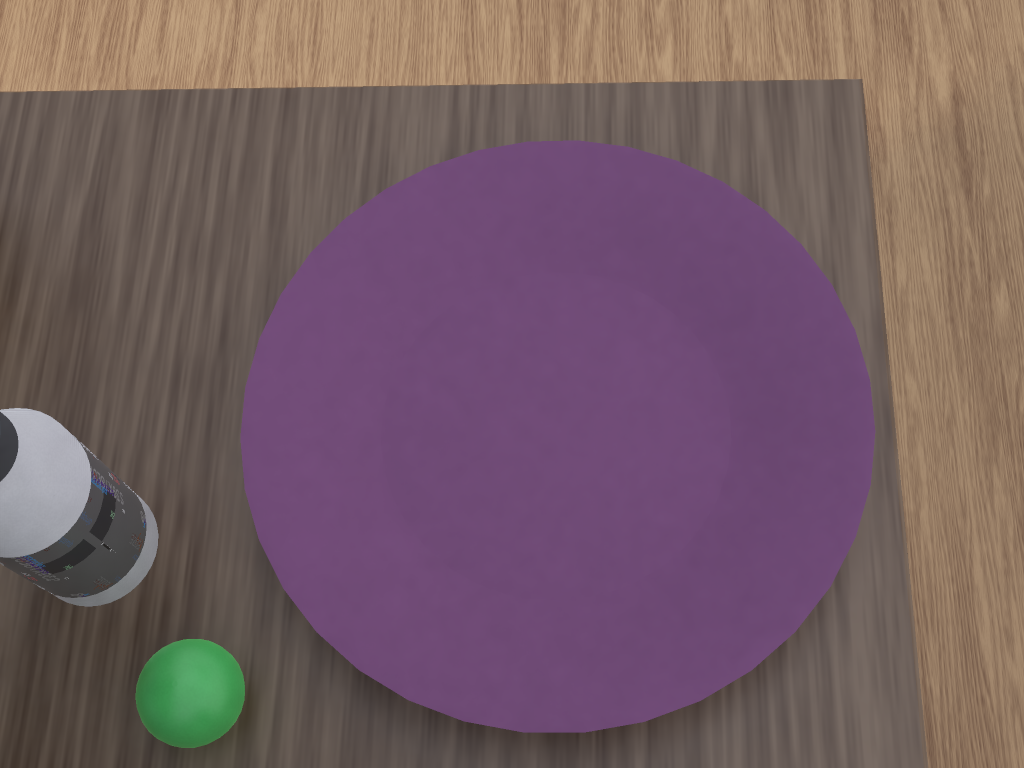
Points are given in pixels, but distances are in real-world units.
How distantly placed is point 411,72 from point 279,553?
1.292m

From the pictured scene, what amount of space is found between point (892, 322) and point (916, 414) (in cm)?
11.7

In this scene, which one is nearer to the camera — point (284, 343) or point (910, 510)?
point (284, 343)

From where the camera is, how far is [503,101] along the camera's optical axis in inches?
22.84

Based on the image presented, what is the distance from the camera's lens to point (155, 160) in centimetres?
57.9

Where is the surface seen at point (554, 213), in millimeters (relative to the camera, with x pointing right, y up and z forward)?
(18, 72, 542)

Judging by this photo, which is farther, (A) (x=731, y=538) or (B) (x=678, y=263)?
(B) (x=678, y=263)

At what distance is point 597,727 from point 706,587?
0.069m

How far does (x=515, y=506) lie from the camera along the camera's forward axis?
0.502 metres

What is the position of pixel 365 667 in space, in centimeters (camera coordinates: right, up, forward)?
(-5.3, -10.2, 46.1)

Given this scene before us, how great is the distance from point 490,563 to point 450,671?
0.157 feet

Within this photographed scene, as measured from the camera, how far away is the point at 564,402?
0.518 meters

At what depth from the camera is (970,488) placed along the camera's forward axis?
142.3 centimetres

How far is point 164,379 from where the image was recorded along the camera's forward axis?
21.14 inches

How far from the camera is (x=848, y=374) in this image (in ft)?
1.624

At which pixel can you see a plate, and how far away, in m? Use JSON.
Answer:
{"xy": [557, 436], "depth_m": 0.512}

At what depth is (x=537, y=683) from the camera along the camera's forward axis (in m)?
0.462
